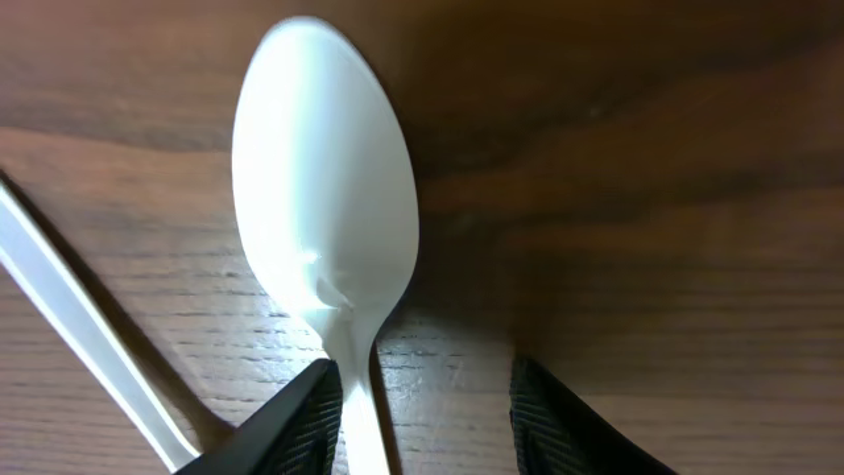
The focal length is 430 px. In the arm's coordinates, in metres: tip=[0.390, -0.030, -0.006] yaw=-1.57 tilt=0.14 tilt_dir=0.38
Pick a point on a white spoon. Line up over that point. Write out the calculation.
White spoon: pixel (321, 160)
Going straight down, the gripper lands at: (418, 376)
Offset right in the picture ~ -0.018 m
Offset up in the picture ~ 0.051 m
Picture right, in the arm's axes = (cos(yaw), sin(yaw)) = (cos(-1.57), sin(-1.57)) = (0.001, -1.000)
Picture up, in the arm's axes = (-sin(yaw), cos(yaw)) = (1.000, 0.001)
Move = offset right * picture right + offset up * picture up = -0.018 * (0.001, -1.000) + 0.051 * (1.000, 0.001) = (0.051, 0.018) m
Goal = tip + move = (0.390, -0.030) + (0.051, 0.018) = (0.441, -0.012) m
Length of the move = sqrt(0.051**2 + 0.018**2) = 0.054 m
Lined up before moving (within 0.02 m)? 0.054 >= 0.02, so no
